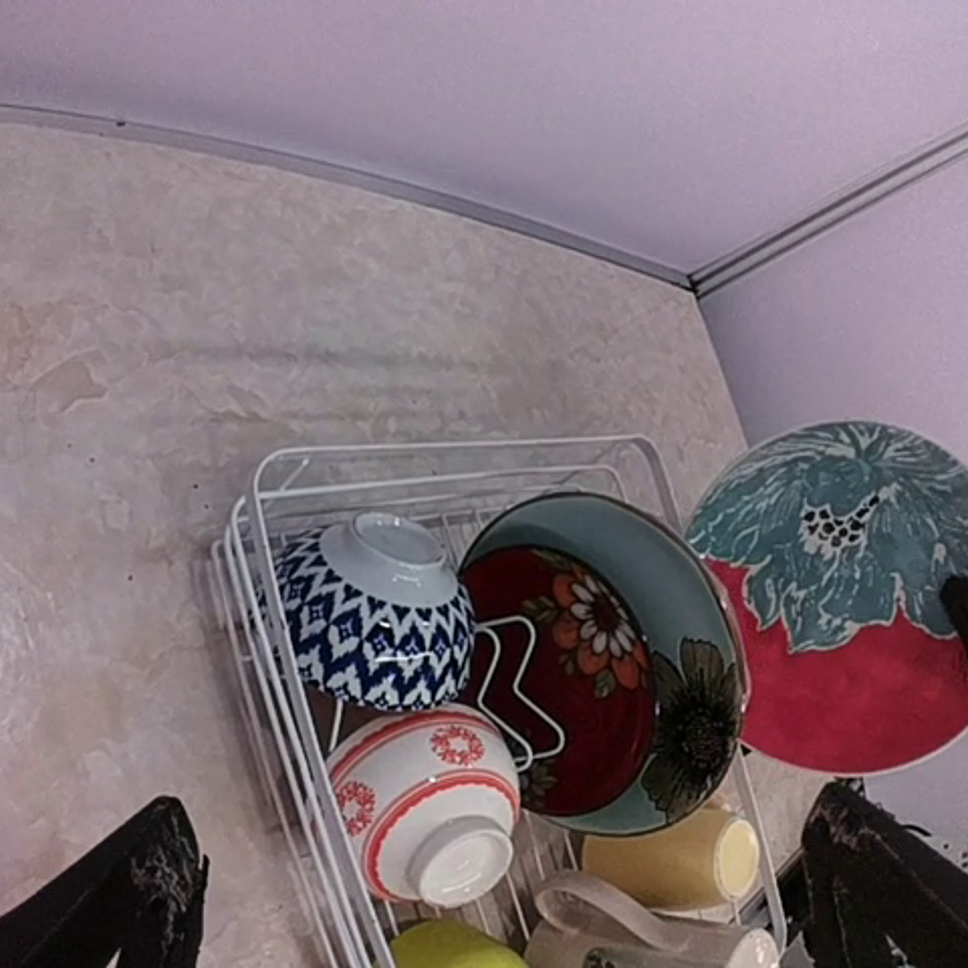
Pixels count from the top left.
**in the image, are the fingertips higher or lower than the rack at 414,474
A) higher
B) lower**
B

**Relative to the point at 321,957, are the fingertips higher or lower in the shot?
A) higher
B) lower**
A

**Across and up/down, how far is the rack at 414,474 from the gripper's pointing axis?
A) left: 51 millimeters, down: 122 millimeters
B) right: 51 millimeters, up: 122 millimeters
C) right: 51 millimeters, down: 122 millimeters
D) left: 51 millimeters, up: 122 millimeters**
A

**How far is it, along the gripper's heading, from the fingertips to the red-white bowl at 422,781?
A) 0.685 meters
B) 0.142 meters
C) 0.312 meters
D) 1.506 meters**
B

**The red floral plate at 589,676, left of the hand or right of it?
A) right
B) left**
A

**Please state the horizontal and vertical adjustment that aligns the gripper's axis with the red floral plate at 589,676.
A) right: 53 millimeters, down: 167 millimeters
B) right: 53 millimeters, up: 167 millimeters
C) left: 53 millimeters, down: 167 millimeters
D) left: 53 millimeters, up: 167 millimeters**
A

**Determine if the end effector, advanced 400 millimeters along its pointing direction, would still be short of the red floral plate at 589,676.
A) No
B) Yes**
A

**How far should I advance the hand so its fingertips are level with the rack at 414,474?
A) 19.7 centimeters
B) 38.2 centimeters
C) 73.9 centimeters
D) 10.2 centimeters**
B

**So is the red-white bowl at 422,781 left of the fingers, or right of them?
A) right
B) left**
B

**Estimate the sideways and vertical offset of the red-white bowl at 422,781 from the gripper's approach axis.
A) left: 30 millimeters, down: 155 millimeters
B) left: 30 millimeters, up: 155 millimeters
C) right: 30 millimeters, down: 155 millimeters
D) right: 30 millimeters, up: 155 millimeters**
A

